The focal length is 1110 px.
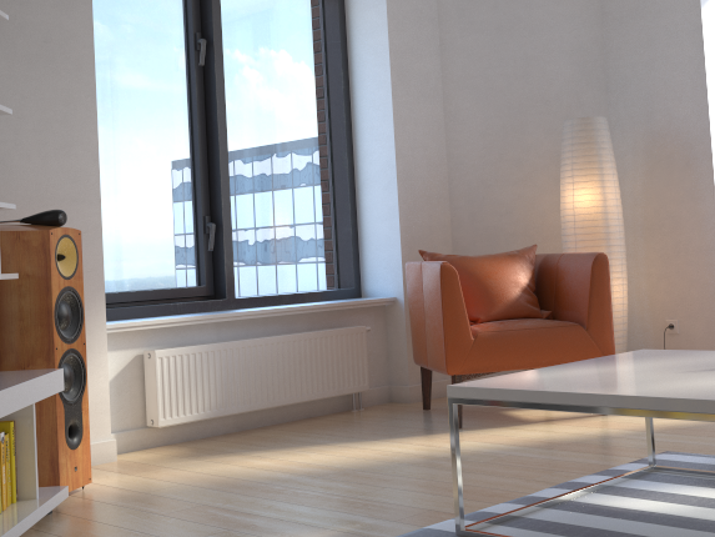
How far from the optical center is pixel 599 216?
6.11m

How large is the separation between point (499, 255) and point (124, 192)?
1.98 metres

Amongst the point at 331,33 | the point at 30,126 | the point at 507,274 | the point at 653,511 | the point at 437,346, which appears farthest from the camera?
the point at 331,33

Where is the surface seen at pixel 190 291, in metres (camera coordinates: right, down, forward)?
(-0.87, 0.12, 5.80)

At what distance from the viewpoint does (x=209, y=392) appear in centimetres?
540

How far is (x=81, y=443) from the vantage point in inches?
169

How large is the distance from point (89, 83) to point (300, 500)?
216 cm

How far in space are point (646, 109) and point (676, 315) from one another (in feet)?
3.96

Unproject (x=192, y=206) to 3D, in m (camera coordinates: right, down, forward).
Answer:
(-0.88, -0.33, 5.89)

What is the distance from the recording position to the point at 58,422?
13.6 feet

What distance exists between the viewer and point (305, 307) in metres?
5.88

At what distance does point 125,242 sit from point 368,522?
2538mm

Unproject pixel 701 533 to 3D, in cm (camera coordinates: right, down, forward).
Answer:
(96, 74, 315)

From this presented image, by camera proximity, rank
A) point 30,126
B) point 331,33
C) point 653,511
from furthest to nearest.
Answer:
point 331,33
point 30,126
point 653,511

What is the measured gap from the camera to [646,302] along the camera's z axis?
21.4 feet

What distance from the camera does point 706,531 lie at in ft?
10.4

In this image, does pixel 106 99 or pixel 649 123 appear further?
pixel 649 123

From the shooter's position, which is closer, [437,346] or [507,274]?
[437,346]

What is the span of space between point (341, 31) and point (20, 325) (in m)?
3.12

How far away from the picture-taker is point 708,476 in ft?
12.7

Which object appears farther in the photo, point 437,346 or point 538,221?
point 538,221

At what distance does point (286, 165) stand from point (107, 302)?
4.72ft

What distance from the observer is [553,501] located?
3597mm
